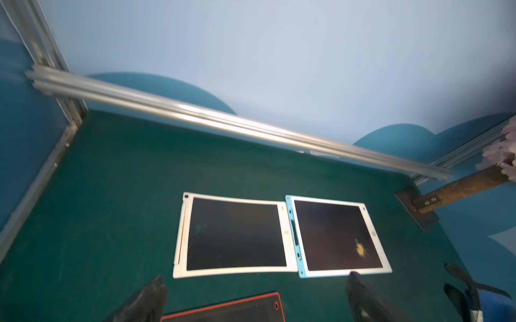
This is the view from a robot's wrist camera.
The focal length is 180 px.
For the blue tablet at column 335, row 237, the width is 18.4 centimetres.
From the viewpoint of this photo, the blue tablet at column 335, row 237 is 46.3 centimetres away.
